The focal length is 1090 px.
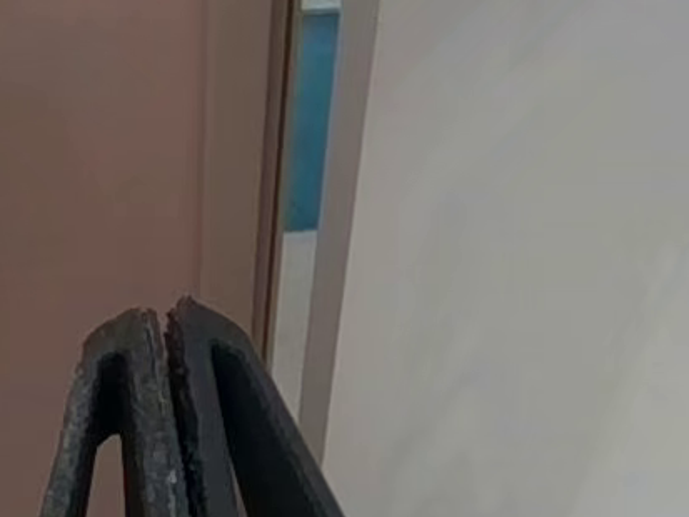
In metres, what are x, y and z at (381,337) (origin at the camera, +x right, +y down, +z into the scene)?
(0.019, 0.046, 0.653)

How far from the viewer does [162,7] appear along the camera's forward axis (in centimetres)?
65.4

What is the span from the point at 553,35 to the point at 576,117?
0.049m

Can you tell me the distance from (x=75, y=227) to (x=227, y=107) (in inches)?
4.85

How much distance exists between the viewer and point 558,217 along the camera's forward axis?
2.148 ft

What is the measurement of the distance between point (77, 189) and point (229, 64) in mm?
121

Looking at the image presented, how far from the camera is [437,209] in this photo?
24.67 inches

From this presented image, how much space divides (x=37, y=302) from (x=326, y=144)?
0.715 ft

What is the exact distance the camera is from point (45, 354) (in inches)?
28.56

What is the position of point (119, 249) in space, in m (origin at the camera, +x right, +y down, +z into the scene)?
(-0.147, -0.007, 0.713)

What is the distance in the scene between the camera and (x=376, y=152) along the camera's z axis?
60.2 cm

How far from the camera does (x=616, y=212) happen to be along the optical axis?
670 millimetres

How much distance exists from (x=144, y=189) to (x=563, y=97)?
9.88 inches

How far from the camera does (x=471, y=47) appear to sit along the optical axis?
591 mm

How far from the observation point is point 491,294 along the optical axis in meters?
0.665

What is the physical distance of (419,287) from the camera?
2.117 feet

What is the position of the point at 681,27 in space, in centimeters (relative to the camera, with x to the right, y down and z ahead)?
(16.2, -11.4, 62.4)

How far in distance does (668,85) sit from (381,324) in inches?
7.47
